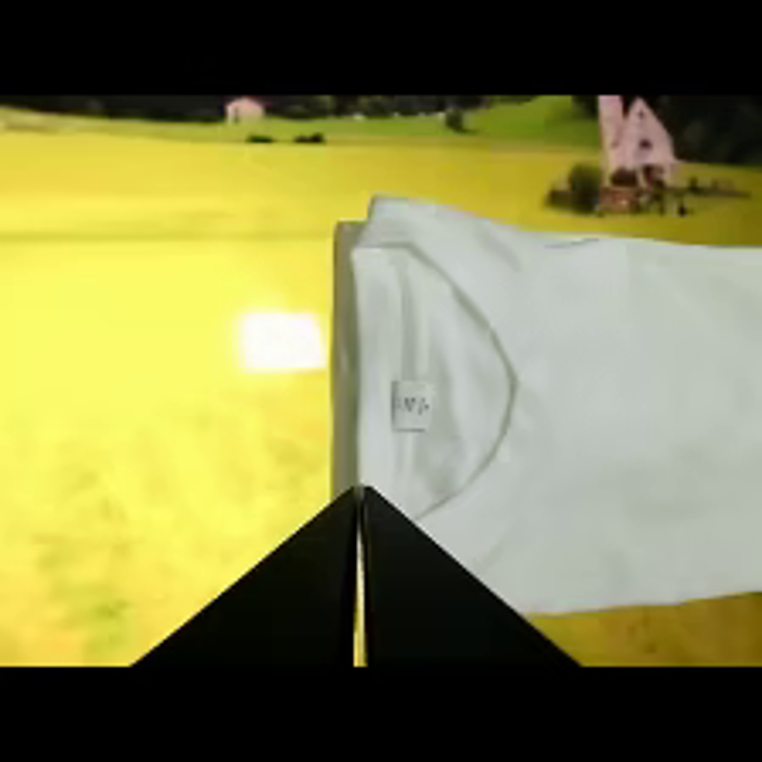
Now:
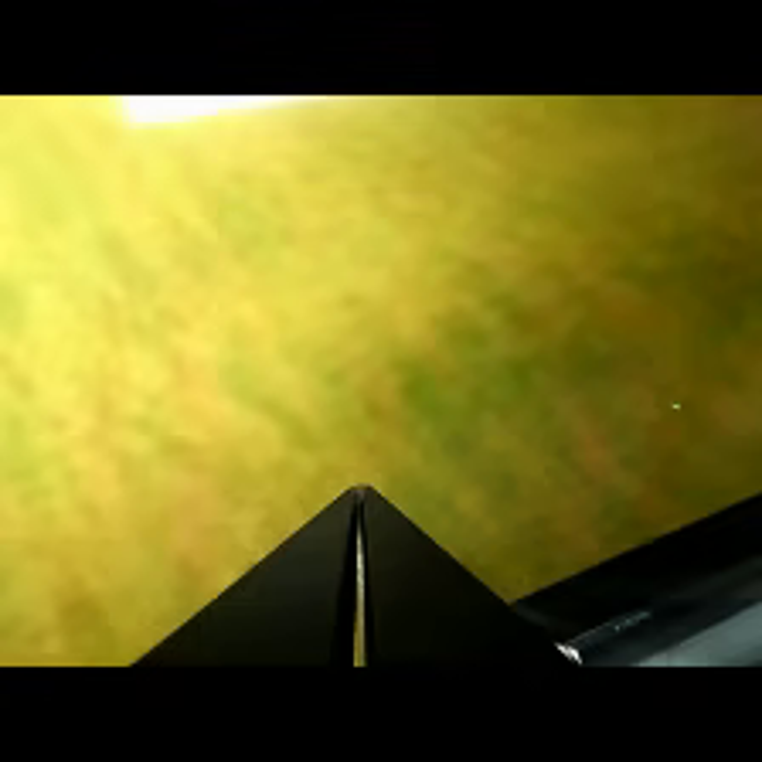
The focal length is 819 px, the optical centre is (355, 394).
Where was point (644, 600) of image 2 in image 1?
out of view
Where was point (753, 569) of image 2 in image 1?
out of view
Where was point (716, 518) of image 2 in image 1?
out of view
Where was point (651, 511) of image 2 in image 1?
out of view
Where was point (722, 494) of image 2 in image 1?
out of view
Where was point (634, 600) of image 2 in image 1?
out of view
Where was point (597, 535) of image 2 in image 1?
out of view
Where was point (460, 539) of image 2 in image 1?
out of view
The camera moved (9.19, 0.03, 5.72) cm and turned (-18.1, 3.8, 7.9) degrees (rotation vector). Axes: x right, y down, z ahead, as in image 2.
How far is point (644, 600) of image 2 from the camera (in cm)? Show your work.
Match in image 1: out of view, so can't triangulate
Depth ≈ 51.9 cm
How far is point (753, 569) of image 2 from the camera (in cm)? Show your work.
Match in image 1: out of view, so can't triangulate
Depth ≈ 54.5 cm
